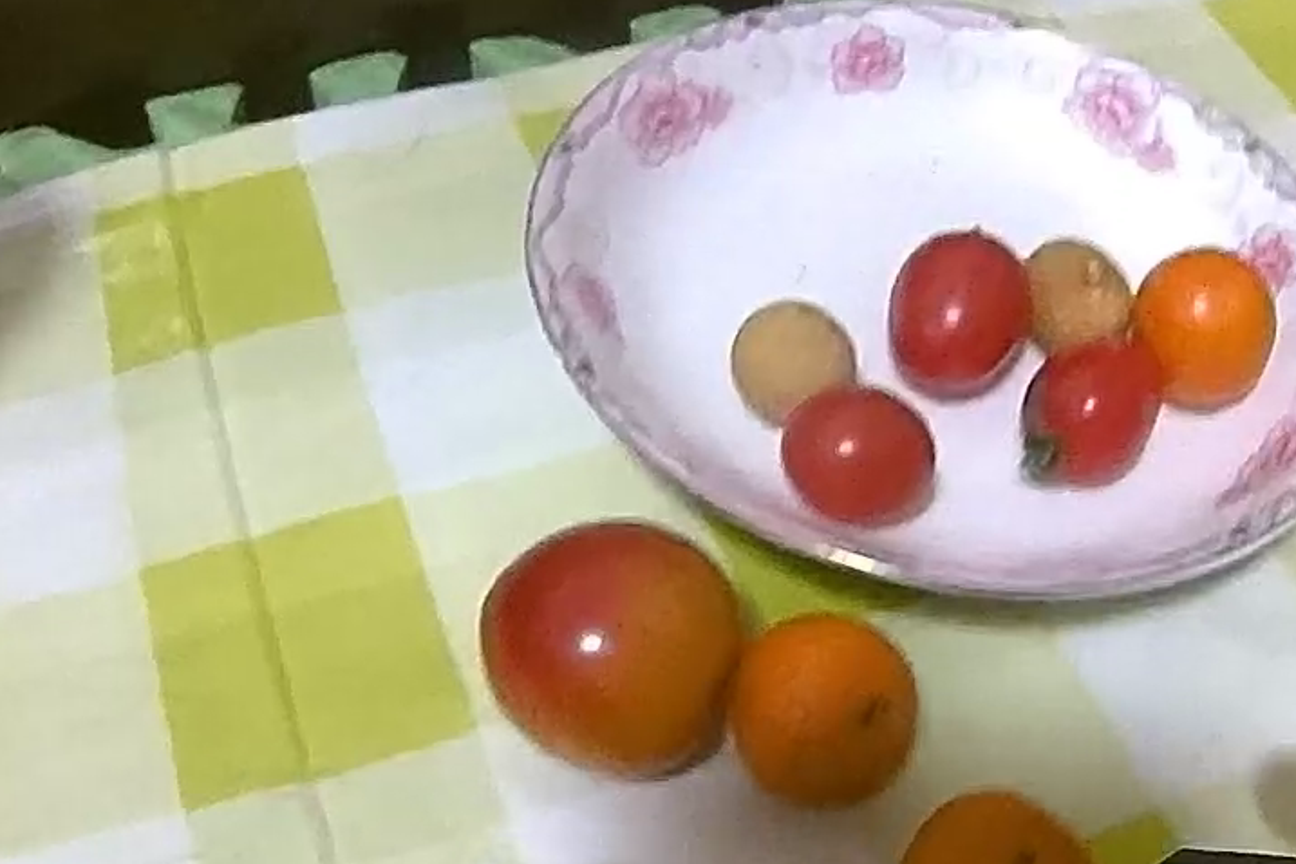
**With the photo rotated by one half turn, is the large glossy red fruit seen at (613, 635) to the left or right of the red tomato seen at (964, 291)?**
Right

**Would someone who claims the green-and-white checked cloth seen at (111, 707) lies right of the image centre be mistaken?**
Yes

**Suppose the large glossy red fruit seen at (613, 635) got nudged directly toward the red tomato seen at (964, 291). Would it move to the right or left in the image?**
Right

